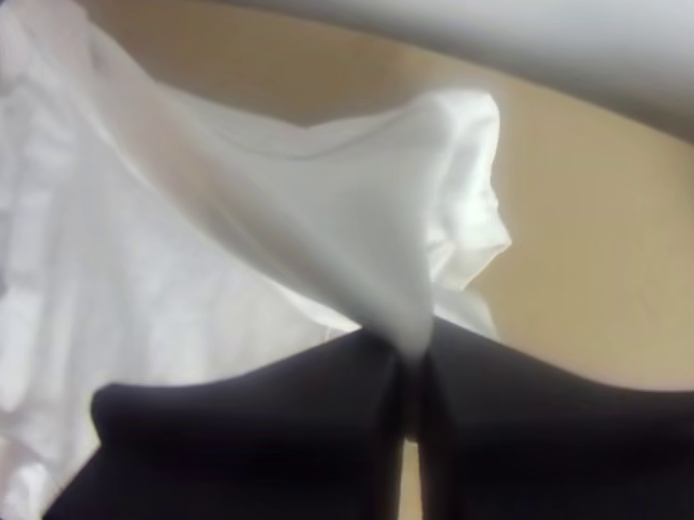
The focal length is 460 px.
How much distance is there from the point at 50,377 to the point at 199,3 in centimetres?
39.2

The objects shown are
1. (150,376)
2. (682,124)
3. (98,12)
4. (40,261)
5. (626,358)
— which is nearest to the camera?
(626,358)

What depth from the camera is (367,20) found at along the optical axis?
0.487 meters

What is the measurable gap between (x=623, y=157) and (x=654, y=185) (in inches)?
1.23

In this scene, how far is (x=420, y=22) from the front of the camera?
451 mm

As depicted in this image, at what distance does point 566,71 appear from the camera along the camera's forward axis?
0.411 meters

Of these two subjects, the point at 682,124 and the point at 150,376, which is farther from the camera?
the point at 682,124

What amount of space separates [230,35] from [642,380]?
0.436m

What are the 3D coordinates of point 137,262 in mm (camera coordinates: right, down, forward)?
(-145, 5, 294)

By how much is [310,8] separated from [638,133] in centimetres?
41.3

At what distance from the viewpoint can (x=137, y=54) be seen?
0.404 metres

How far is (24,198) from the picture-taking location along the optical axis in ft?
1.108

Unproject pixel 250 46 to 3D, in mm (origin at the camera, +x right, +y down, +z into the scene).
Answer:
(-92, -189, 377)

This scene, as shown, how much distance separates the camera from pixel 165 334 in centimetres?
27.2

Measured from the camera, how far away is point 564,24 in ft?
1.189

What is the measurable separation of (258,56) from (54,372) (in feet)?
1.001

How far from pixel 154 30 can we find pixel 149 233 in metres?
0.259

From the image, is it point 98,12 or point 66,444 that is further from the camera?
point 98,12

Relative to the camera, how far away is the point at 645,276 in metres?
0.247

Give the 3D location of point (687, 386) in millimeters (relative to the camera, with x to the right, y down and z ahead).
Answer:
(201, 85, 215)

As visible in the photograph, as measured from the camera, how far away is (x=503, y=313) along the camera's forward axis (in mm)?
255

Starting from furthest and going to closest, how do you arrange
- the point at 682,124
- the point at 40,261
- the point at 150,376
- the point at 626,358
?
the point at 682,124 > the point at 40,261 > the point at 150,376 > the point at 626,358

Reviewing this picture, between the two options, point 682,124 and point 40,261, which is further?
point 682,124
